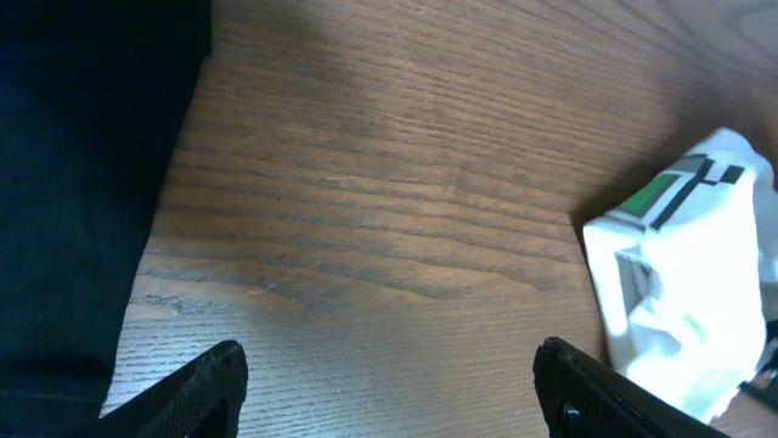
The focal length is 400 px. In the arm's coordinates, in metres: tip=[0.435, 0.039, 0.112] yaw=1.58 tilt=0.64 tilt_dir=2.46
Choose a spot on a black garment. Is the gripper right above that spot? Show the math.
Black garment: at (101, 59)
Going straight down, the gripper lands at: (290, 287)
Gap right in the image ~ -0.083 m
Gap up in the image ~ 0.103 m
Image right, in the arm's axes = (cos(yaw), sin(yaw)) = (cos(1.58), sin(1.58)) = (-0.009, 1.000)
Image up, in the arm's axes = (-sin(yaw), cos(yaw)) = (-1.000, -0.009)
Move = gap right * image right + gap up * image up = -0.083 * (-0.009, 1.000) + 0.103 * (-1.000, -0.009) = (-0.102, -0.084) m
New position = tip + move = (0.435, 0.039) + (-0.102, -0.084) = (0.333, -0.045) m
Length of the move = sqrt((-0.102)**2 + (-0.084)**2) = 0.132 m
Lined up (within 0.02 m)? 0.132 >= 0.02, so no
